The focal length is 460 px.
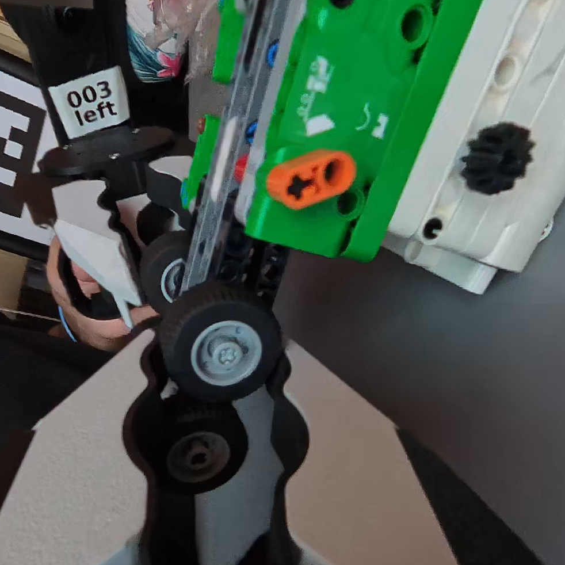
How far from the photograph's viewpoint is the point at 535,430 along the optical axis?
12.7 cm

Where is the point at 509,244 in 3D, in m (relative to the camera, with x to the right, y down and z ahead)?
(0.058, -0.006, 0.136)

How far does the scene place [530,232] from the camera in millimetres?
138

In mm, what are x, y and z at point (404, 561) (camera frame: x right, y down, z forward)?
(18, 42, 64)

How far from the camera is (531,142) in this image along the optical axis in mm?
121

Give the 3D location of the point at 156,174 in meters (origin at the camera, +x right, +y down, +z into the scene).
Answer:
(-0.061, -0.046, 0.226)

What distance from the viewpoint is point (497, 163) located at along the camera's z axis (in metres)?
0.119

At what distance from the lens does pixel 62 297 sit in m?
0.319

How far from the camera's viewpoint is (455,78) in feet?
0.379

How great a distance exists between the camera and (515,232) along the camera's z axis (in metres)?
0.136

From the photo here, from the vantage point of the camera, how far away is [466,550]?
6.6 cm

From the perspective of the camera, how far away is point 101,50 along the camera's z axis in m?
0.253
